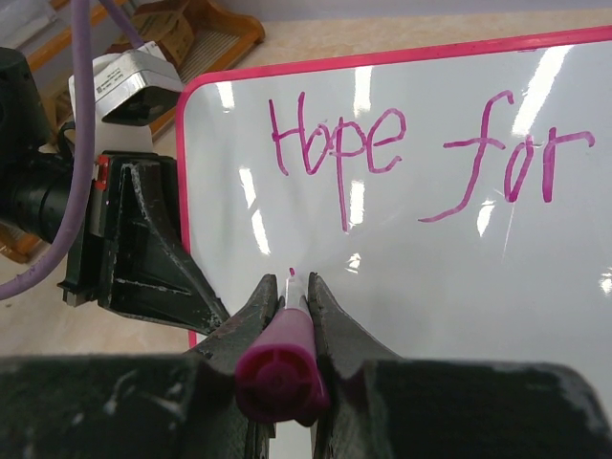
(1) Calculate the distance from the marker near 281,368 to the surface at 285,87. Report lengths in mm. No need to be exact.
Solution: 176
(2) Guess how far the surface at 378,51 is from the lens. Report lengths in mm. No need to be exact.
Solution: 521
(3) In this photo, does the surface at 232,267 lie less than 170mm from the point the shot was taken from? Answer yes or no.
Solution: No.
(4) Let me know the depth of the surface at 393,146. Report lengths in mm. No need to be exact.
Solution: 191
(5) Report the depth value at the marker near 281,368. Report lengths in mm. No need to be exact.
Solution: 65
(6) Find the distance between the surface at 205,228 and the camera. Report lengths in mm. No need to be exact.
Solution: 238
